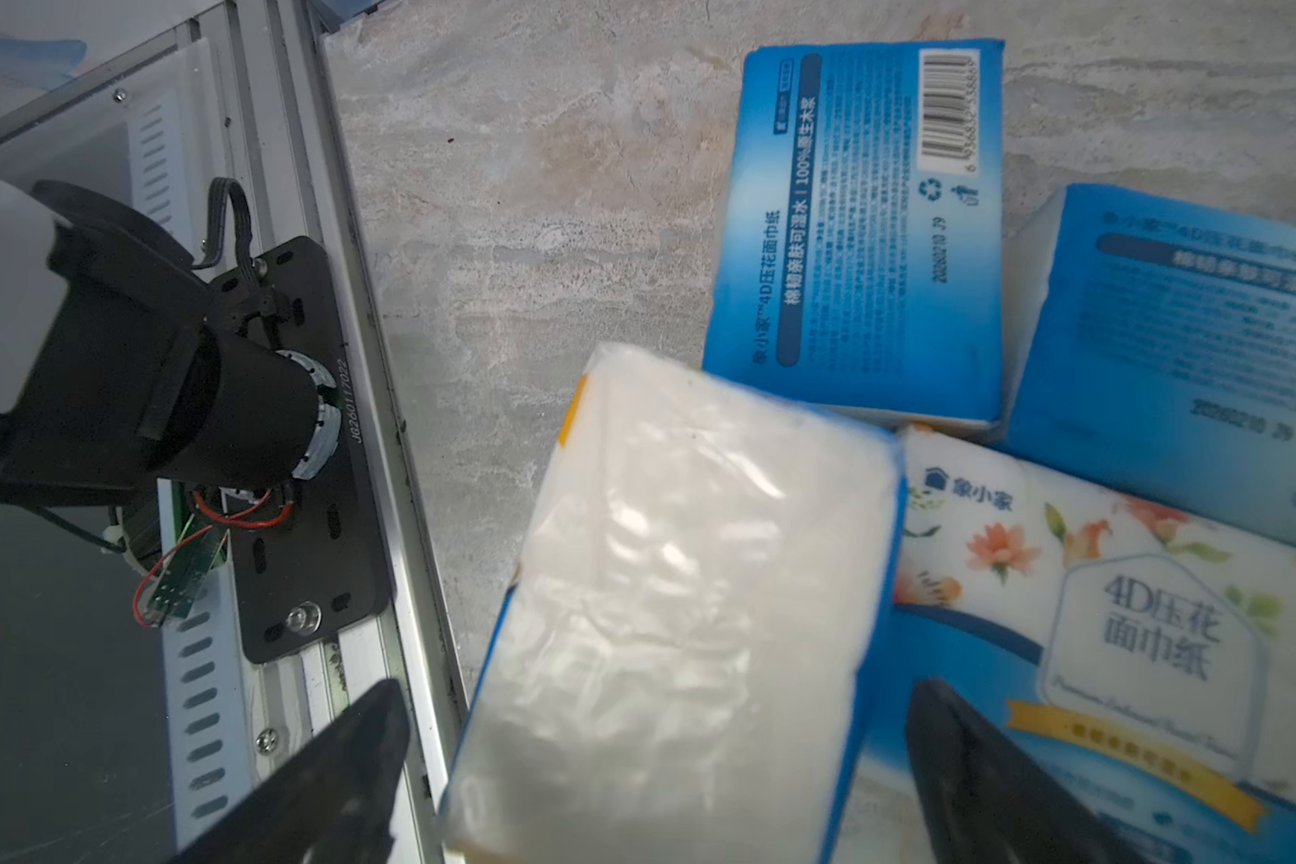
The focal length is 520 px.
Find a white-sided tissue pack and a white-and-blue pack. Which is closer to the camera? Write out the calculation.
White-sided tissue pack: pixel (667, 721), depth ≈ 8.8 cm
White-and-blue pack: pixel (854, 296), depth ≈ 16.9 cm
Comparison: 8.8 < 16.9
Answer: white-sided tissue pack
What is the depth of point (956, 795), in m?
0.081
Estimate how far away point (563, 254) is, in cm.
27.2
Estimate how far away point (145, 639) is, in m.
0.253
